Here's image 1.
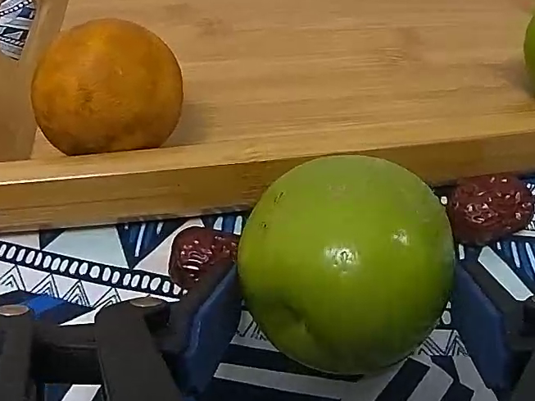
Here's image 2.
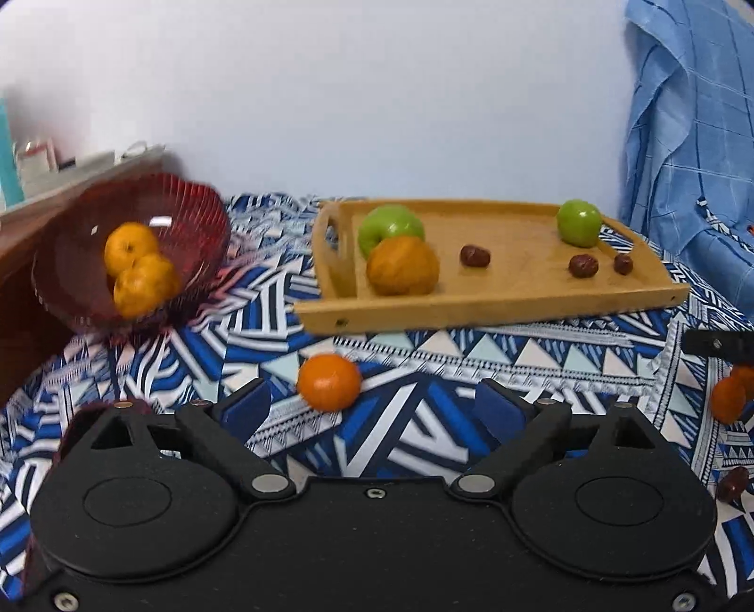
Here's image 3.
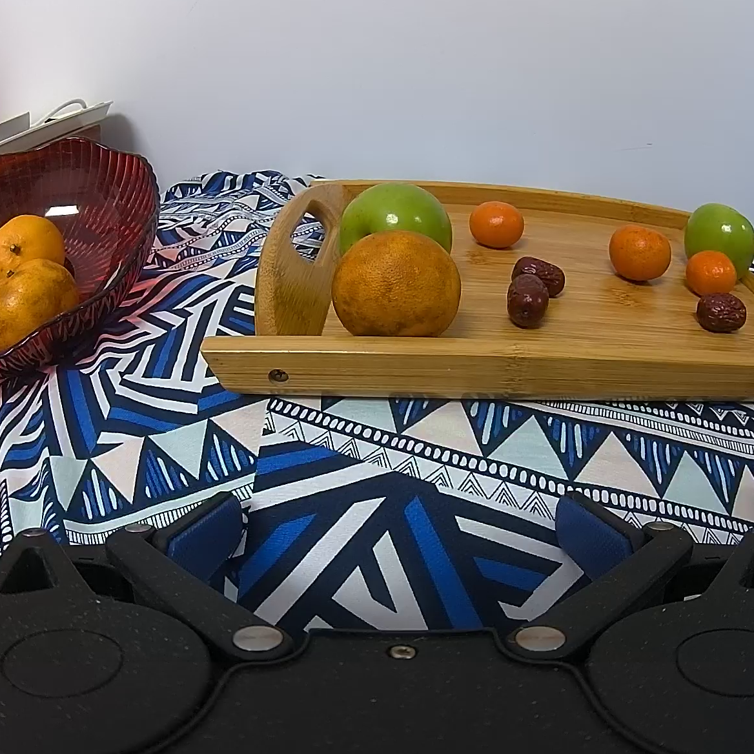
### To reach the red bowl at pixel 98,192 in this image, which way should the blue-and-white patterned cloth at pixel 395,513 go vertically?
up

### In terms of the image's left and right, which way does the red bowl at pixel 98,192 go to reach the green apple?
right

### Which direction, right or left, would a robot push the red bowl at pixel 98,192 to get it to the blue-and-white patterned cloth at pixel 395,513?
right

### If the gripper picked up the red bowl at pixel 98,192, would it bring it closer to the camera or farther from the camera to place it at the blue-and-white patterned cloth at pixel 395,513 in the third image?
closer

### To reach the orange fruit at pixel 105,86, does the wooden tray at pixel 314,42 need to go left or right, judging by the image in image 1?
left

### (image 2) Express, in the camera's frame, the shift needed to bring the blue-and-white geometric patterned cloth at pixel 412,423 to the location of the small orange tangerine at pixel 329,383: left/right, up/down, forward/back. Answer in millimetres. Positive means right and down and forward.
(-45, -24, -3)

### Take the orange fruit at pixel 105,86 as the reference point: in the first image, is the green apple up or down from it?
down

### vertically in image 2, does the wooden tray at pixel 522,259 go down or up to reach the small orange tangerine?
down

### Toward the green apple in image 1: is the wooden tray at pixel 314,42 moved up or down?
down

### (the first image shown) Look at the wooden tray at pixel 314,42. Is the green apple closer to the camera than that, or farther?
closer

